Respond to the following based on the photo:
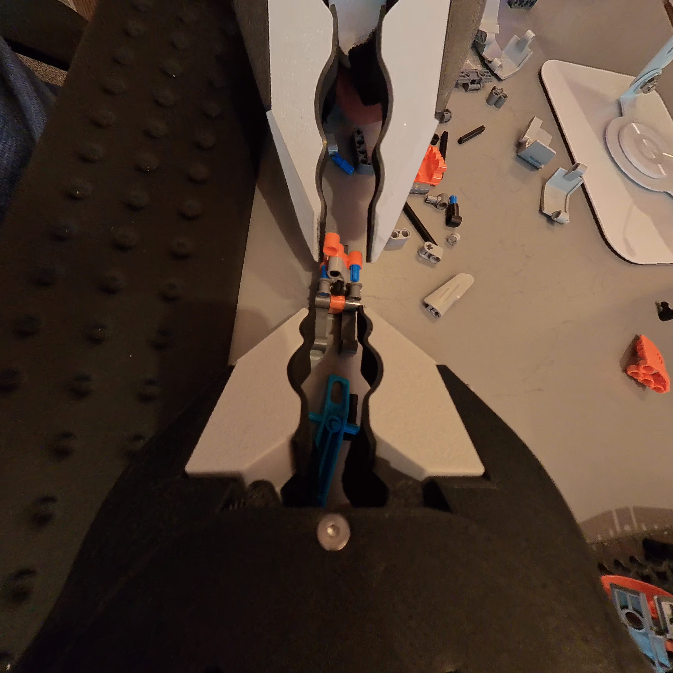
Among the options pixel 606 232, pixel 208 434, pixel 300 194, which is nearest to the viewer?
pixel 208 434

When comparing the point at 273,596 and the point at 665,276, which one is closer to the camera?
the point at 273,596

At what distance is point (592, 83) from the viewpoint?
0.290 meters

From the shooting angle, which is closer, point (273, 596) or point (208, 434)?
point (273, 596)

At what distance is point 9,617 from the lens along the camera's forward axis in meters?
0.090

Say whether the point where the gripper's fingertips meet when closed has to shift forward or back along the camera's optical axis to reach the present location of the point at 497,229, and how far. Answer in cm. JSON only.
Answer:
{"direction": "forward", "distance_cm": 6.0}

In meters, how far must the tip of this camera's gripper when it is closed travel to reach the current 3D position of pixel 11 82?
0.232

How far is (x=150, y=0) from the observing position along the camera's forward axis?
16.6cm

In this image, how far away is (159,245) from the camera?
0.132m

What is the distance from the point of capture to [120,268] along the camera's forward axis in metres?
0.125

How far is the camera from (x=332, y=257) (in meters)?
0.140

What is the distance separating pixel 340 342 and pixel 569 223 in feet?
0.748

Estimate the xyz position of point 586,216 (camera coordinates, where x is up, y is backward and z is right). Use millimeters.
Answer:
(102, -240, 213)

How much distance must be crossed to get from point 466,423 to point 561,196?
0.262 meters

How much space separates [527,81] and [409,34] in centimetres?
25.9

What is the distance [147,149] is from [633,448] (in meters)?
0.341

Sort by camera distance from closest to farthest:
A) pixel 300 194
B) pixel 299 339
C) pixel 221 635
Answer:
pixel 221 635, pixel 299 339, pixel 300 194

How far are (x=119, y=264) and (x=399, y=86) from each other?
0.141 meters

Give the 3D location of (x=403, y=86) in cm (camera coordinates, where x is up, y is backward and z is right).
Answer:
(10.1, -11.4, 2.7)

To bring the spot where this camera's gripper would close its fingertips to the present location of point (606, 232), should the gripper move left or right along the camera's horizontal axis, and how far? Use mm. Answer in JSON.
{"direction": "right", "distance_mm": 224}

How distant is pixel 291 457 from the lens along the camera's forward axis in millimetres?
70

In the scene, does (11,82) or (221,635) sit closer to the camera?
(221,635)

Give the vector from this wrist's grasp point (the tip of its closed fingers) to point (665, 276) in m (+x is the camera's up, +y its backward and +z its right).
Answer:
(0.036, -0.090, 0.282)

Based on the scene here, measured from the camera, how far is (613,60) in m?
0.320

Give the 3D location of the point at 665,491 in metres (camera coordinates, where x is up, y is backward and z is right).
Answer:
(-0.102, -0.185, 0.215)

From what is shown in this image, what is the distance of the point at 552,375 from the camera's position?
0.622 ft

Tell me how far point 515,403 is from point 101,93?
0.288 m
